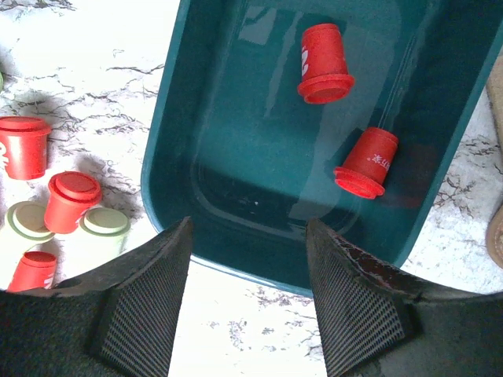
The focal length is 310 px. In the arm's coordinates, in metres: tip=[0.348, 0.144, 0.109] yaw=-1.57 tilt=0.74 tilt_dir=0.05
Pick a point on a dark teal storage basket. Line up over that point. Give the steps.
Dark teal storage basket: at (241, 156)
Going straight down, the gripper lands at: (251, 197)
Gap right in the image ≈ -0.008 m
Gap up in the image ≈ 0.032 m
Image right, in the arm's axes = (cos(yaw), sin(yaw)) = (cos(-1.57), sin(-1.57)) = (0.001, -1.000)
Image up, in the arm's axes = (-sin(yaw), cos(yaw)) = (1.000, 0.001)
Move = gap right * image right + gap up * image up = -0.008 * (0.001, -1.000) + 0.032 * (1.000, 0.001) = (0.032, 0.008) m
New position = tip + move = (0.348, 0.144) + (0.032, 0.008) = (0.380, 0.152) m
Length of the move = sqrt(0.032^2 + 0.008^2) = 0.033 m
Lined up to begin with (within 0.02 m)? 0.033 >= 0.02, so no
